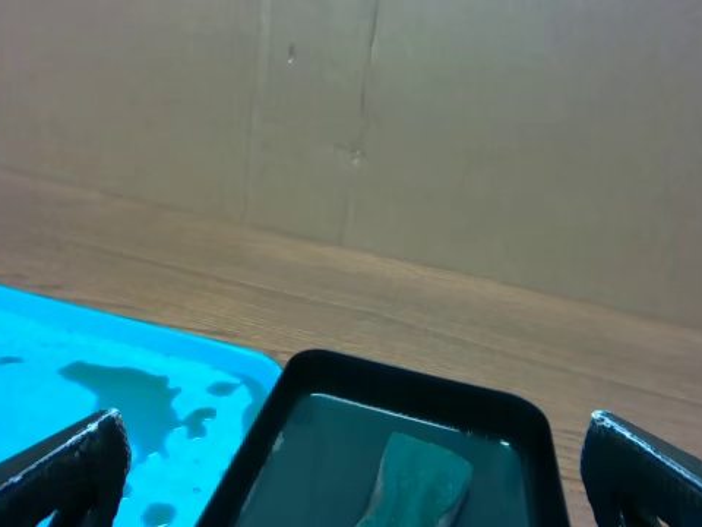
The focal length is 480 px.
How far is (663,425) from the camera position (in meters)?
0.398

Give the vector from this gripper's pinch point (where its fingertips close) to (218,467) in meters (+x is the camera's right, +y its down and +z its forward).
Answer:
(-0.084, 0.095, 0.206)

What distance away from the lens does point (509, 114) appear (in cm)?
54.8

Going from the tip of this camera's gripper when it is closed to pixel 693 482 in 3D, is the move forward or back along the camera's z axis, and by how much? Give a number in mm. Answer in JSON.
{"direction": "back", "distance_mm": 30}

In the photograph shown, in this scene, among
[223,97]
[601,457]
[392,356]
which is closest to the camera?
[601,457]

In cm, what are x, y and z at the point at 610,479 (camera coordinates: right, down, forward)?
(4.7, 3.9, 8.5)

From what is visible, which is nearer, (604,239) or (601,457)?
(601,457)

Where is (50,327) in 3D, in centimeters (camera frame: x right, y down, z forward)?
(-25.9, 5.5, 40.7)

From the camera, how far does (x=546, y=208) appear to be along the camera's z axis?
1.880 feet

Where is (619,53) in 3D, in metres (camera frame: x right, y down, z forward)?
(0.286, -0.224, 0.499)

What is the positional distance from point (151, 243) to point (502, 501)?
0.482 m

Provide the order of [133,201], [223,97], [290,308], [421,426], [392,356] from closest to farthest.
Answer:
1. [421,426]
2. [392,356]
3. [290,308]
4. [223,97]
5. [133,201]

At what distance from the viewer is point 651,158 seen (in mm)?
526

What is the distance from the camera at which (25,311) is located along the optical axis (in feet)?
1.374

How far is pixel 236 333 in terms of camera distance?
44.1 centimetres

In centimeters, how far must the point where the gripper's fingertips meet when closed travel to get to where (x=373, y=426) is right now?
26.7

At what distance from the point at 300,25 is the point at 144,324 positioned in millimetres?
396

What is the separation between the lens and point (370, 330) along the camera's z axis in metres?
0.476

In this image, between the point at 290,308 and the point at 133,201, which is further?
the point at 133,201

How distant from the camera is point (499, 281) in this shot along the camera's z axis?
0.620 metres

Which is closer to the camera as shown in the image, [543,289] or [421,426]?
[421,426]

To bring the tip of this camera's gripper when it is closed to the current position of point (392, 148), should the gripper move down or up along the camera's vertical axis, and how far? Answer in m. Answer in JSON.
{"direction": "up", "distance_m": 0.179}

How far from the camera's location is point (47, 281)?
477mm

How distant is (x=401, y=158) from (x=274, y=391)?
0.371m

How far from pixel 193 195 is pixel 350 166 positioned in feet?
0.797

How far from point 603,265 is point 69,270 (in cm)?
61.5

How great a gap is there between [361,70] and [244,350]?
368 mm
